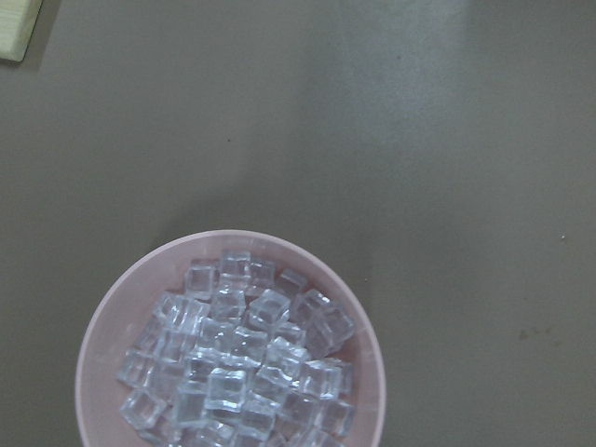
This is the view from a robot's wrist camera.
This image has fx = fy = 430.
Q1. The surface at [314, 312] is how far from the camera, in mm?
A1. approximately 316 mm

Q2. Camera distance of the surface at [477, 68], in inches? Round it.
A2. approximately 15 in

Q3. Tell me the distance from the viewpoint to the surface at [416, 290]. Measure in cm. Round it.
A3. approximately 37 cm

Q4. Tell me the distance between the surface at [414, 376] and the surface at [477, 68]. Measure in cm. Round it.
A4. approximately 28 cm

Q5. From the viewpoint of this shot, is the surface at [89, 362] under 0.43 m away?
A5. yes

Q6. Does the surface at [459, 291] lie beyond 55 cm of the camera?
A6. no

